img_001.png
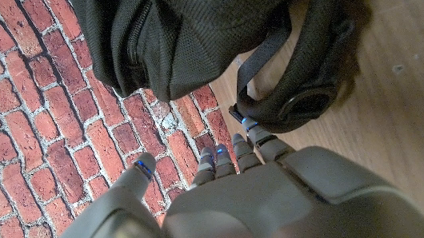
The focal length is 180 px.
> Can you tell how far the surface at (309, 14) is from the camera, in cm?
9.7 cm
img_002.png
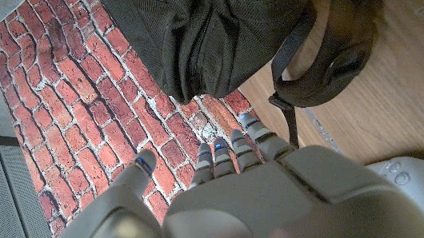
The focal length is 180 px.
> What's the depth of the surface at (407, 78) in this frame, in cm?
16.1 cm
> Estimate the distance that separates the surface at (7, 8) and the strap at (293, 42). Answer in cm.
121.8 cm
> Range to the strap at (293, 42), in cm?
23.9 cm
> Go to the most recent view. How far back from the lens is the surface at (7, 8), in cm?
77.7 cm
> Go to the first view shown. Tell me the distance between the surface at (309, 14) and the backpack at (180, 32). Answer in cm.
6.7 cm
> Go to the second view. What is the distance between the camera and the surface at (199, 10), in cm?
16.7 cm
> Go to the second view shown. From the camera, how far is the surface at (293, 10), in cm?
11.9 cm
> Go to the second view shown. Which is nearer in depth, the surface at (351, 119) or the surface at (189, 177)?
the surface at (351, 119)
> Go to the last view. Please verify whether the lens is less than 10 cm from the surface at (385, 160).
no
